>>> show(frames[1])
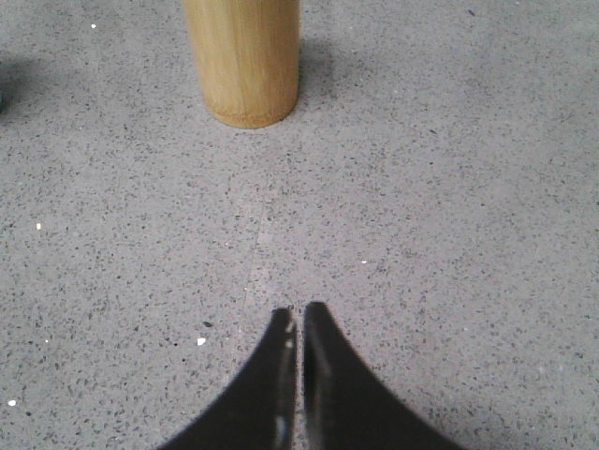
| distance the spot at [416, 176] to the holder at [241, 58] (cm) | 15.0 |
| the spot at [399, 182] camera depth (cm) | 33.7 |
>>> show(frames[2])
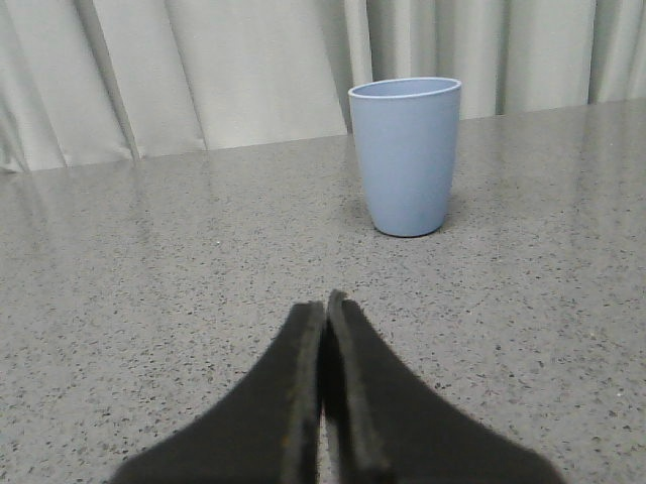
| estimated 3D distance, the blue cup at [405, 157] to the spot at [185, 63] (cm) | 41.5 |
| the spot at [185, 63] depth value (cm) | 63.7 |
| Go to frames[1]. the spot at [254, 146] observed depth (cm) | 35.5 |
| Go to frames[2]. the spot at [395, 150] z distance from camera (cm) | 32.9 |
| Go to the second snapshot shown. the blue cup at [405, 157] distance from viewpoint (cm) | 33.0 |
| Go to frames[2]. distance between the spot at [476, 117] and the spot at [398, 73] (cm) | 12.8 |
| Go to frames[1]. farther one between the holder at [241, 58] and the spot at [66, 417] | holder at [241, 58] |
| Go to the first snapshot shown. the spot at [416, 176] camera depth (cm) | 34.0 |
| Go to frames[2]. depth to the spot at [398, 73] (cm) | 68.7 |
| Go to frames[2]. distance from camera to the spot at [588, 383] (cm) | 21.5 |
